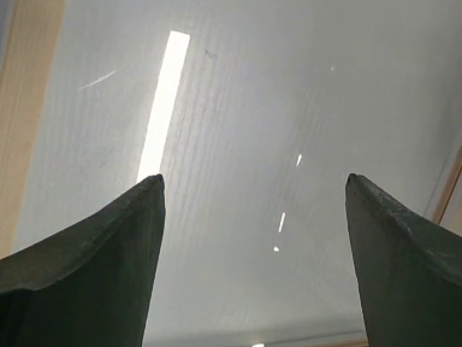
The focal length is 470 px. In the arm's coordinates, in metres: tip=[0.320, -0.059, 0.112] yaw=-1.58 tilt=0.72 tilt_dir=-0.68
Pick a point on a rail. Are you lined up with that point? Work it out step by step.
Rail: at (40, 53)
Spot straight below the gripper: (157, 106)
Gap right in the image ≈ -0.049 m
Gap up in the image ≈ 0.031 m
Image right, in the arm's axes = (cos(yaw), sin(yaw)) = (cos(-1.58), sin(-1.58)) = (-0.009, -1.000)
Image up, in the arm's axes = (-sin(yaw), cos(yaw)) = (1.000, -0.009)
Move = gap right · image right + gap up · image up = -0.049 · (-0.009, -1.000) + 0.031 · (1.000, -0.009) = (0.031, 0.049) m
New position = tip + move = (0.320, -0.059) + (0.031, 0.049) = (0.351, -0.010) m
Distance to move = √(0.031² + 0.049²) = 0.058 m
Lined up (within 0.02 m)? 0.058 ≥ 0.02, so no
